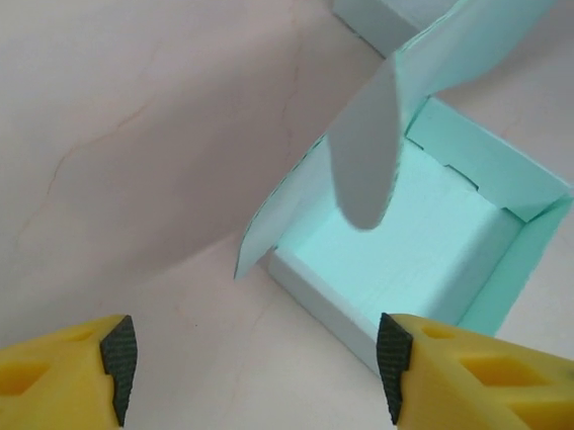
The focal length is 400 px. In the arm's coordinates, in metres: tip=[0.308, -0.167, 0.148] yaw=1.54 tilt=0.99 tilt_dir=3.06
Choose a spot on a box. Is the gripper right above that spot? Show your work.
Box: pixel (422, 248)
Going straight down, the gripper lands at: (239, 383)
Error right in the picture ≈ 0.115 m
Error up in the picture ≈ 0.077 m
Picture right, in the arm's axes = (cos(yaw), sin(yaw)) = (cos(1.54), sin(1.54)) = (0.031, 1.000)
Picture up, in the arm's axes = (-sin(yaw), cos(yaw)) = (-1.000, 0.031)
Move = error right × picture right + error up × picture up = 0.115 × (0.031, 1.000) + 0.077 × (-1.000, 0.031) = (-0.073, 0.117) m
New position = tip + move = (0.308, -0.167) + (-0.073, 0.117) = (0.235, -0.050) m
Distance to move = √((-0.073)² + 0.117²) = 0.138 m
Lined up (within 0.02 m)? 0.138 ≥ 0.02, so no
